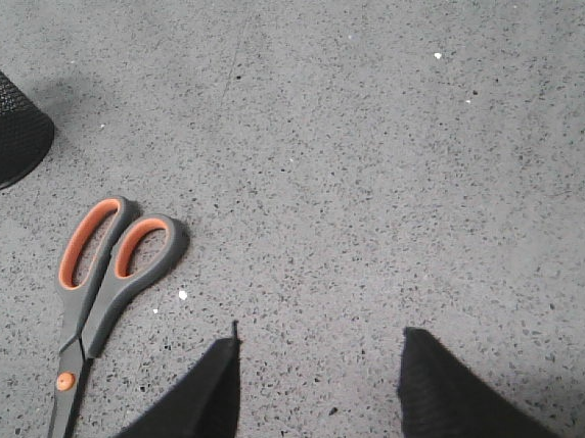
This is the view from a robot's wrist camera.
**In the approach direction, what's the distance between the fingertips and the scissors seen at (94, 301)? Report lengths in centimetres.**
roughly 16.7 centimetres

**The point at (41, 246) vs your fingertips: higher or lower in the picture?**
higher

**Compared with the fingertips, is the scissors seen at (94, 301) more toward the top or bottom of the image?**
top

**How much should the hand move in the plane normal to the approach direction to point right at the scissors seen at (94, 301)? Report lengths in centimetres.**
13.2 centimetres left and 7.0 centimetres down

